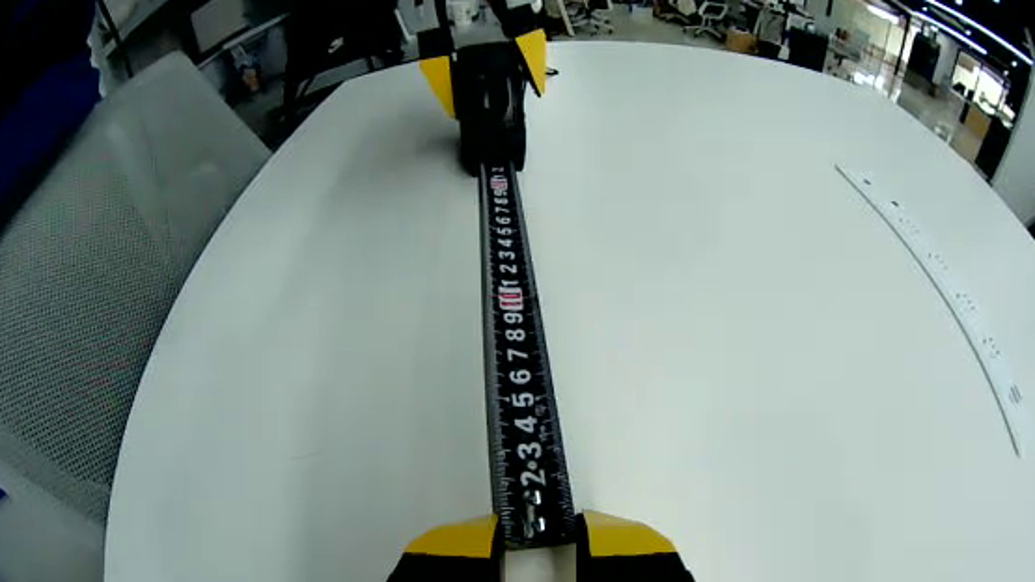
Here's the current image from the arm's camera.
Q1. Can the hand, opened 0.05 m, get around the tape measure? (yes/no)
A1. Yes

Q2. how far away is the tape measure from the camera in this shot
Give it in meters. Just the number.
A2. 0.117

